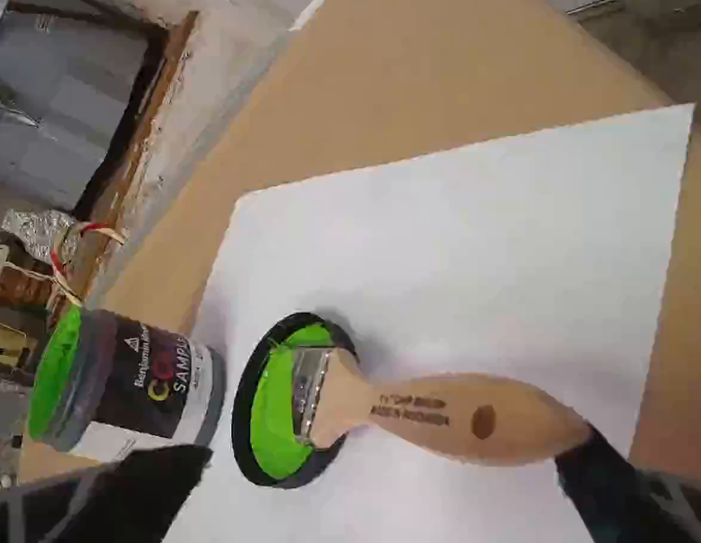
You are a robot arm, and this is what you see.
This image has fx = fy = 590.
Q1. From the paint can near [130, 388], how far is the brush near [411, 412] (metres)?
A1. It comes to 0.168 metres.

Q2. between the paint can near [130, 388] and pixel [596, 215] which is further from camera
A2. The paint can near [130, 388] is further.

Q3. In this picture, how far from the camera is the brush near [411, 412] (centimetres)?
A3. Around 14.4 centimetres.

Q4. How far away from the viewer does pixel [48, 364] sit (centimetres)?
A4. Close to 30.6 centimetres.

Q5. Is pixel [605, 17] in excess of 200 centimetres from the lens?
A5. Nope

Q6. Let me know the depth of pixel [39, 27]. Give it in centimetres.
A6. The depth is 150.5 centimetres.

